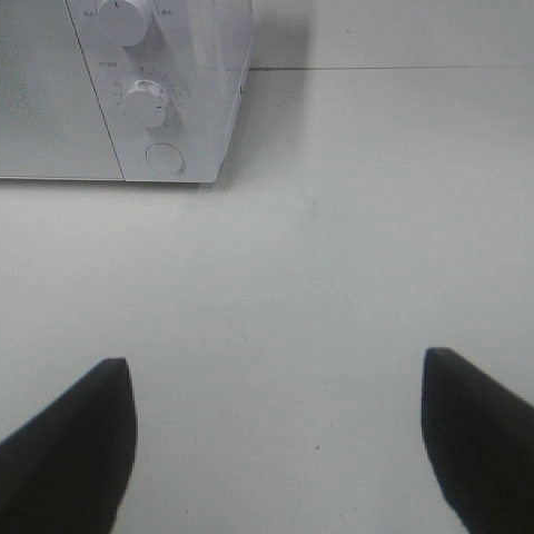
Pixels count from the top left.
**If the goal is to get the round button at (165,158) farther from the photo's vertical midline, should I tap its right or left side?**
Right

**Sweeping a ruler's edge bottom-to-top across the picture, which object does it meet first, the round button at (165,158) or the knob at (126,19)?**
The round button

